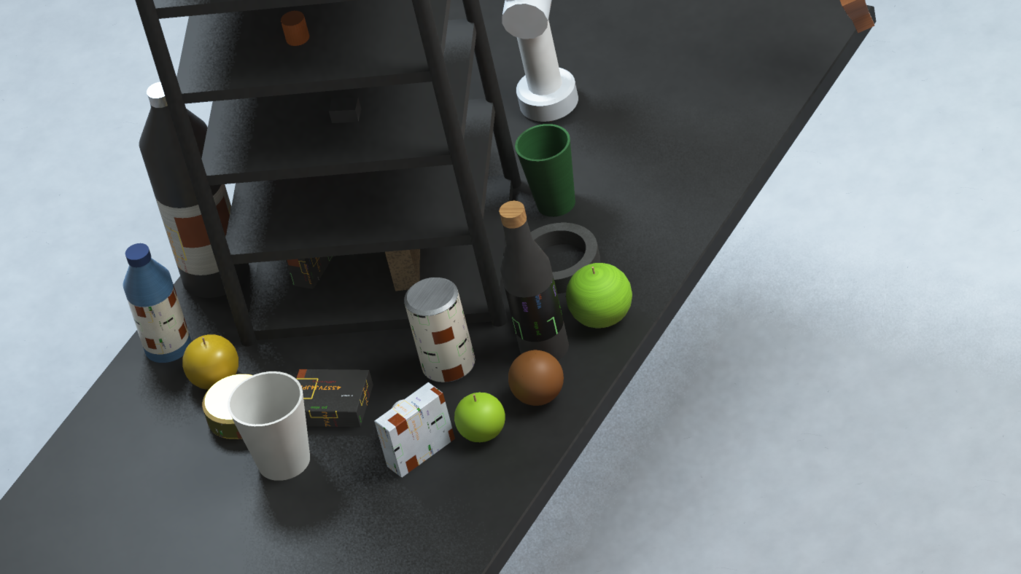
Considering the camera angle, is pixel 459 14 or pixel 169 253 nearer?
pixel 459 14

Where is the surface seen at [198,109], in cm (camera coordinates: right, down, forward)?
(-50.7, -28.8, 635.2)

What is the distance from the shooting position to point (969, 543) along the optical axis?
5368 millimetres

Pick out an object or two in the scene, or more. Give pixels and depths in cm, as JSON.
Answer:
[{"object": "box", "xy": [335, 396], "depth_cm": 474.6}]

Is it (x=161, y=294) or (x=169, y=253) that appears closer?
(x=161, y=294)

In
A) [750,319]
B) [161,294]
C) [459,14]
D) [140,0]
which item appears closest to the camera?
[140,0]

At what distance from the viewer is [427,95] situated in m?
4.74

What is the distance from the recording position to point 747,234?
5.90 m

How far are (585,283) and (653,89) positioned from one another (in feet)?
1.47

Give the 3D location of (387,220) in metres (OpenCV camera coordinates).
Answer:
(-0.150, -0.082, 4.783)

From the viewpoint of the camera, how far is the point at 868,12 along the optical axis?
16.106ft

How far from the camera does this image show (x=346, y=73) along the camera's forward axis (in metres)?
4.58

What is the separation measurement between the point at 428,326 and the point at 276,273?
0.32m

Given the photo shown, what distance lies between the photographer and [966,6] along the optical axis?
20.349 feet

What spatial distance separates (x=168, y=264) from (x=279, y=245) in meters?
1.33

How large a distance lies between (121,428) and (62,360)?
1174 mm

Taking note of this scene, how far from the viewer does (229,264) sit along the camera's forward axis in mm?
4789

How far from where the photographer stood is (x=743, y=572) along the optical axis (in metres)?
5.40
